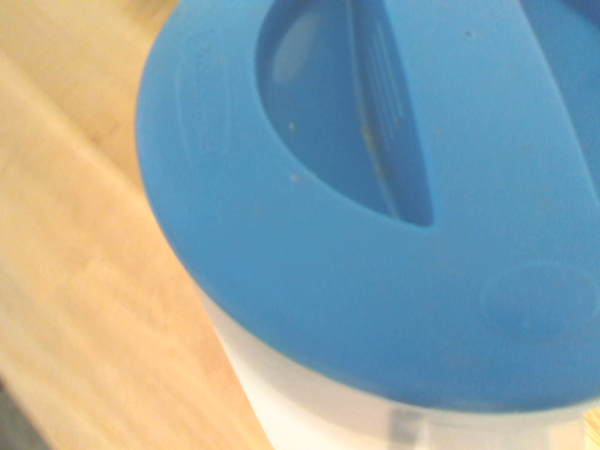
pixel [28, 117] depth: 0.390 metres.
